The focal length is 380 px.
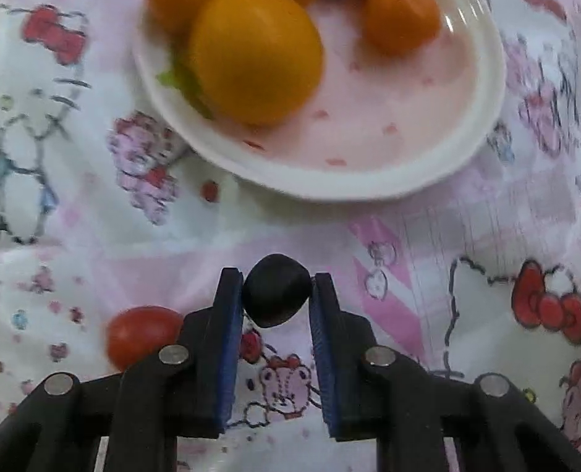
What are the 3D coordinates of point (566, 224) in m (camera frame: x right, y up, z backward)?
(0.161, 0.001, -0.180)

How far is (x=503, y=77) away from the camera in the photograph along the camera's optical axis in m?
0.166

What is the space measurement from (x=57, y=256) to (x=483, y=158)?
0.212m

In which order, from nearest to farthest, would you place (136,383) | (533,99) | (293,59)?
(136,383) → (293,59) → (533,99)

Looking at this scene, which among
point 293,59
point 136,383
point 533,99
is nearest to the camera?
point 136,383

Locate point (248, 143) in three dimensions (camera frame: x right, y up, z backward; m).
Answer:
(-0.019, 0.041, -0.166)

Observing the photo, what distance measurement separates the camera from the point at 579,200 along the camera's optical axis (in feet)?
0.600

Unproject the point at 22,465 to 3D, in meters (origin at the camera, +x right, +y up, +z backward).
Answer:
(-0.048, -0.045, -0.048)

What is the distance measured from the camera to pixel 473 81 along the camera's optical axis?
0.175 meters

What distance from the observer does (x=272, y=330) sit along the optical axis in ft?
0.536

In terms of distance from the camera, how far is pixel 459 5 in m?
0.181

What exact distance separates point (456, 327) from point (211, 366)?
0.134 m

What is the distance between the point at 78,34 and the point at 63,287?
5.18 inches

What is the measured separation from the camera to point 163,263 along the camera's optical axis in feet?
0.525

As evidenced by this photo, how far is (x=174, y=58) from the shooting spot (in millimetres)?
166

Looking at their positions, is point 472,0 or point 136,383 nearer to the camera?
point 136,383

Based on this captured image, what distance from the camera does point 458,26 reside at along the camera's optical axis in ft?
0.608

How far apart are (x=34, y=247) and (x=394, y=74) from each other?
0.663ft

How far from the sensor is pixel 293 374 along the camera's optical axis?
0.161 metres

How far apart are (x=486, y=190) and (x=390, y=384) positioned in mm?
141

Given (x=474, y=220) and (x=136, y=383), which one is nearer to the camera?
(x=136, y=383)

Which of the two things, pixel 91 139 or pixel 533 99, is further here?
pixel 533 99

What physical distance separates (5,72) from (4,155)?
0.150 ft
